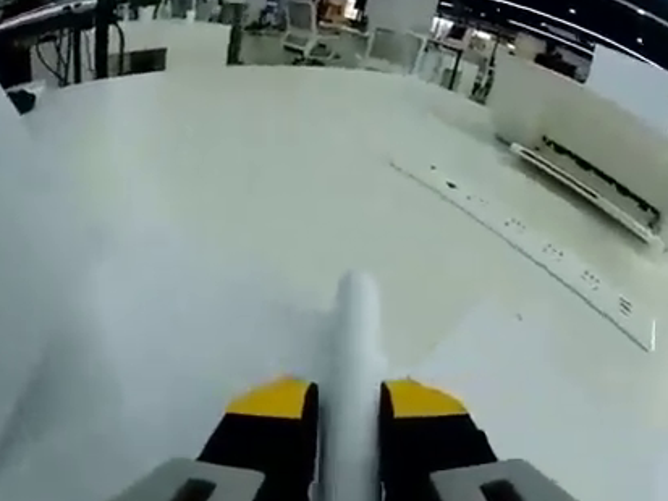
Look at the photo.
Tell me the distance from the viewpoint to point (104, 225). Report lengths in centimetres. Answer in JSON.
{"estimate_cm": 17.5}

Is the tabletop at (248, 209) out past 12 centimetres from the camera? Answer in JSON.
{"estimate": true}

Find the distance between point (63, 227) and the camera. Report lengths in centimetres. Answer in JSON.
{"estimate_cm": 16.3}

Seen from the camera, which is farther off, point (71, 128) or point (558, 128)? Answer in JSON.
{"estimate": "point (558, 128)"}

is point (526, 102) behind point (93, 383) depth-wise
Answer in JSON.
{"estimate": true}

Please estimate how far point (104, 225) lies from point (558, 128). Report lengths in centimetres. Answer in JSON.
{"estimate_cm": 58.3}

